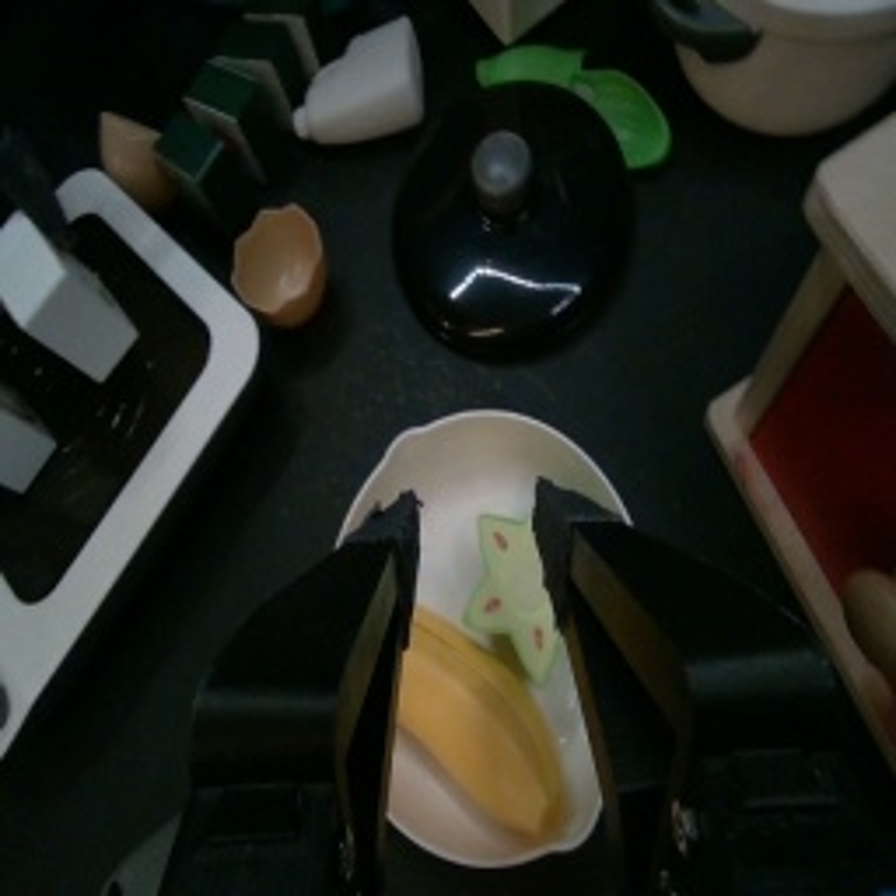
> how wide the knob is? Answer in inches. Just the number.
1.0
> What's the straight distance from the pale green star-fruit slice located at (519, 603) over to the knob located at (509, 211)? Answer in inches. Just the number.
4.9
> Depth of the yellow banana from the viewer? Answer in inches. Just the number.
7.2
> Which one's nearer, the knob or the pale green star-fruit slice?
pale green star-fruit slice
